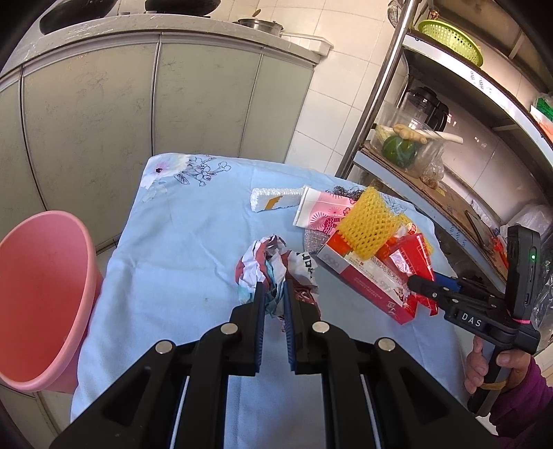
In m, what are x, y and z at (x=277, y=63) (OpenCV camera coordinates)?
(0.009, -0.696, 0.661)

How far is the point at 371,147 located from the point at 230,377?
633mm

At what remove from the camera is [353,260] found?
0.214 m

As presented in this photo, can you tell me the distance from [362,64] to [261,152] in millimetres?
674

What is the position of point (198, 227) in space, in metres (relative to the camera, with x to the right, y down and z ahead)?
(-0.086, -0.008, 0.229)

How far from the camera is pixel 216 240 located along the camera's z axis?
0.736 feet

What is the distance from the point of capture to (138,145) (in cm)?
51.2

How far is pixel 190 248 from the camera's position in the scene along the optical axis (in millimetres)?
207

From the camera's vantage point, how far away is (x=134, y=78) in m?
0.354

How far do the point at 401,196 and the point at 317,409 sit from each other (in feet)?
1.803

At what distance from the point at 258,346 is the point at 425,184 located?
0.648 meters

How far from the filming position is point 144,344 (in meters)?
0.128

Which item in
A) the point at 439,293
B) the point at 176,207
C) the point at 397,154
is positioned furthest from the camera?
the point at 397,154

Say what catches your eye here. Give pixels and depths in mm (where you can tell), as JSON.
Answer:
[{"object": "pink bucket", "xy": [38, 294]}, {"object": "metal shelf rack", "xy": [380, 86], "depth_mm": 408}]

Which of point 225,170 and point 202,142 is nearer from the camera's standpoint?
point 225,170

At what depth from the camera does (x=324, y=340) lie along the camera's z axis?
0.072 m

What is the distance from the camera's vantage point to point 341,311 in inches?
7.97

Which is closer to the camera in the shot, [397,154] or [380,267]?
[380,267]
